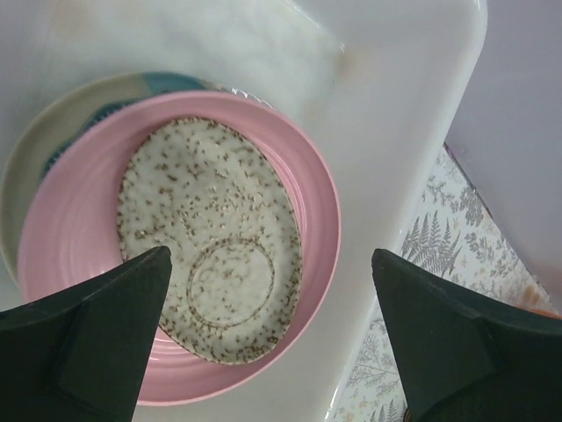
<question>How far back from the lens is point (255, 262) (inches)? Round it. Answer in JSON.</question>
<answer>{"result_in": 10}</answer>
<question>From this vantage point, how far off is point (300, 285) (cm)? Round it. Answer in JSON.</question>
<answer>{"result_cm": 26}</answer>
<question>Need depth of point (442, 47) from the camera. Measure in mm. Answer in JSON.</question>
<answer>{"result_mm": 268}</answer>
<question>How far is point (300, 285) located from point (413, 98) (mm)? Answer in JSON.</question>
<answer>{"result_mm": 175}</answer>
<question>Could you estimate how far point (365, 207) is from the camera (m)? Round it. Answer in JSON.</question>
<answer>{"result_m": 0.28}</answer>
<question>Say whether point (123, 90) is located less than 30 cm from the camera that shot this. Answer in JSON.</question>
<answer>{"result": true}</answer>
